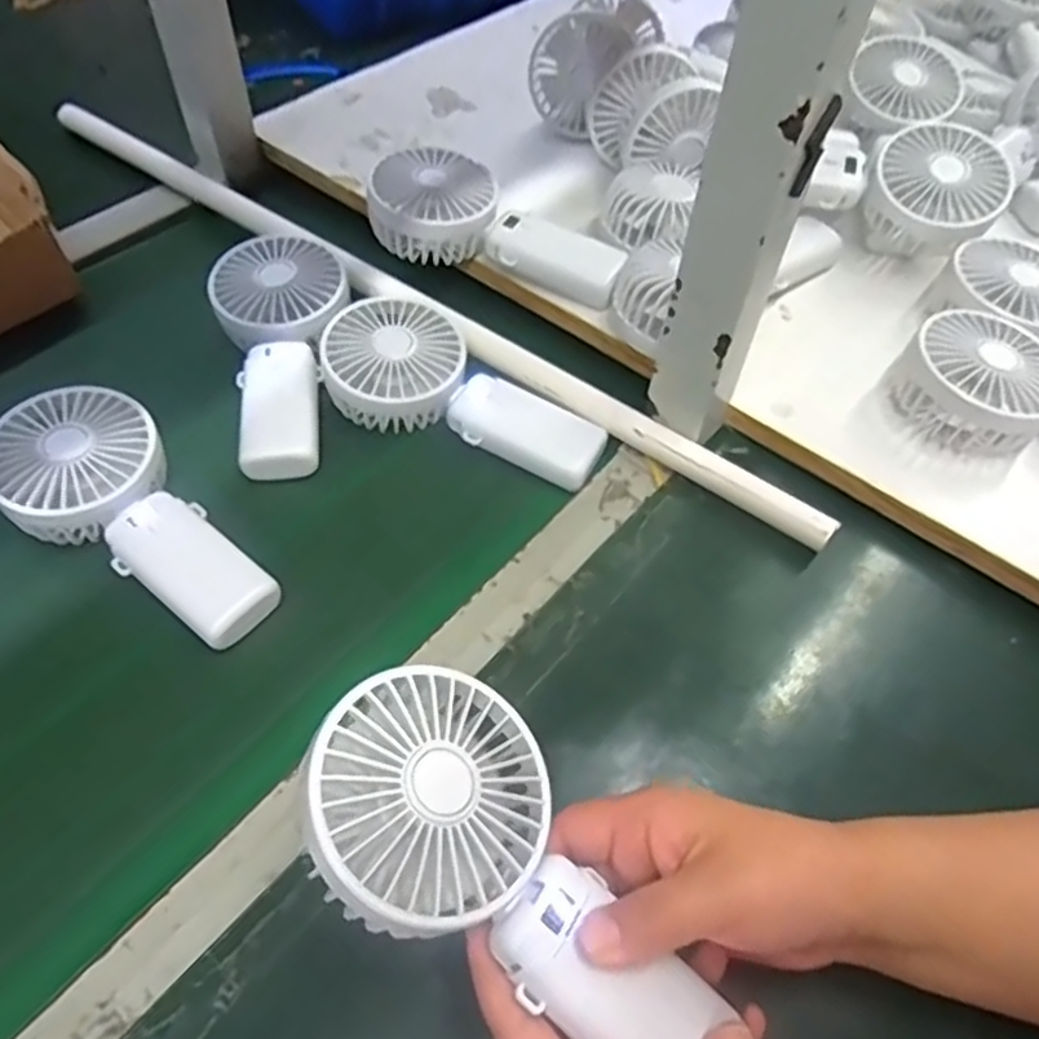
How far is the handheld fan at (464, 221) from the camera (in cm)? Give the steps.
Edges: (367, 190), (625, 254)
Actual size ≈ 18.2 cm
Size in pixels = √((625 - 367)² + (254 - 190)²) = 266 px
Focal length ≈ 800 px
Depth = focal length · actual size / size in pixels = 800 · 18.2 / 266 = 54.7 cm
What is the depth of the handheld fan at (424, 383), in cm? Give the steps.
Edges: (318, 346), (607, 436)
Actual size ≈ 18.7 cm
Size in pixels = √((607 - 318)² + (436 - 346)²) = 303 px
Depth = focal length · actual size / size in pixels = 800 · 18.7 / 303 = 49.4 cm
